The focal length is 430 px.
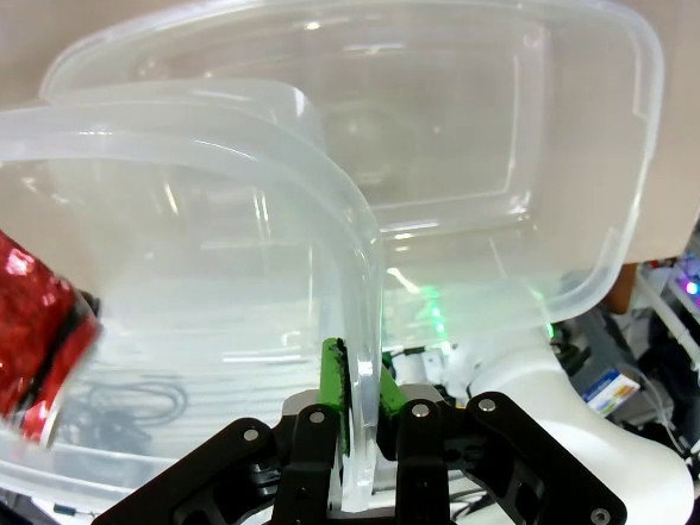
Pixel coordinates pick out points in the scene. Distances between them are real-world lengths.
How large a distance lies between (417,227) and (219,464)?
26.7 centimetres

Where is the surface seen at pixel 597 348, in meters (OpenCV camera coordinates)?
(0.915, 0.314, 1.395)

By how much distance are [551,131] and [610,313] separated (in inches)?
65.27

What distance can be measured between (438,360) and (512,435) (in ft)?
1.409

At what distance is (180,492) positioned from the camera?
0.258 ft

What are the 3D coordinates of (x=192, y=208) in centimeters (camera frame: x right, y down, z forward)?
(-10.8, -3.7, 28.1)

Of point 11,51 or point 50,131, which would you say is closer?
point 50,131

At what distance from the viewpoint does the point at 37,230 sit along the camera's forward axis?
0.286 meters

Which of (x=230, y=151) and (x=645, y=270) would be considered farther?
(x=645, y=270)

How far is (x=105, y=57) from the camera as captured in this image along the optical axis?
228 mm

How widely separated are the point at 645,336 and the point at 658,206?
1.936 m

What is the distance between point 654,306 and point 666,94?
152.0cm

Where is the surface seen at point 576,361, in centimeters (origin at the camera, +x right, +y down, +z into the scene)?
(86.9, 37.5, 146.6)

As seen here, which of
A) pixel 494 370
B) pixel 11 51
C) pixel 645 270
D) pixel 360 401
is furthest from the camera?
pixel 645 270

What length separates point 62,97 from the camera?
0.780ft

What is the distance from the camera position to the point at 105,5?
20.7 cm

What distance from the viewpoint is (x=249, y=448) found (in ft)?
0.309

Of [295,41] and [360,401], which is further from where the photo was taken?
[295,41]

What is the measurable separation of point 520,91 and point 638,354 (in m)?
2.203

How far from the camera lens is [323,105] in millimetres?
268

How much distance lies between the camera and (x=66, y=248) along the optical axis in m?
0.299

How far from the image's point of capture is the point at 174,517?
0.239ft

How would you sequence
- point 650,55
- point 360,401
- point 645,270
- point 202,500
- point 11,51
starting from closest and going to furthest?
1. point 202,500
2. point 360,401
3. point 11,51
4. point 650,55
5. point 645,270
